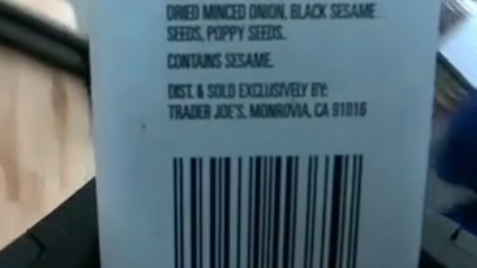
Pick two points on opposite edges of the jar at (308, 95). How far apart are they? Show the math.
Actual span ≈ 4.1 cm
Endpoints: (92, 95), (432, 95)
Span in the image = 432 - 92 = 340 px
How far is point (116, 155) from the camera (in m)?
0.062
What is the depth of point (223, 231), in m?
0.062
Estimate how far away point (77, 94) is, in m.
0.629
